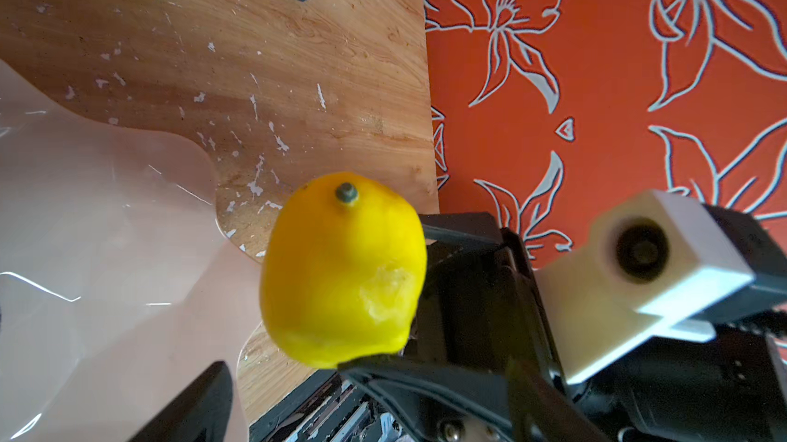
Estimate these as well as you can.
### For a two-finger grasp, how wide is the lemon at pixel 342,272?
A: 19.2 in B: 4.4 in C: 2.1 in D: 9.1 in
C

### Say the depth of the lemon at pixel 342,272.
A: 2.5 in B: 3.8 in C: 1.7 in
B

